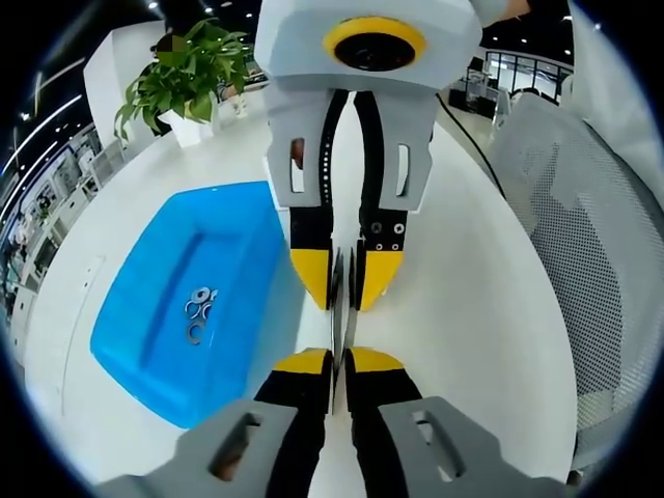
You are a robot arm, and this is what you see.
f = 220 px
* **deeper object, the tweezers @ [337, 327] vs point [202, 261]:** point [202, 261]
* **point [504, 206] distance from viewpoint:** 0.204 m
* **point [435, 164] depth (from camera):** 0.268 m
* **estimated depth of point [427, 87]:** 0.064 m
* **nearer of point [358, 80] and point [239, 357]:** point [358, 80]
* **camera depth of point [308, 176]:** 0.099 m
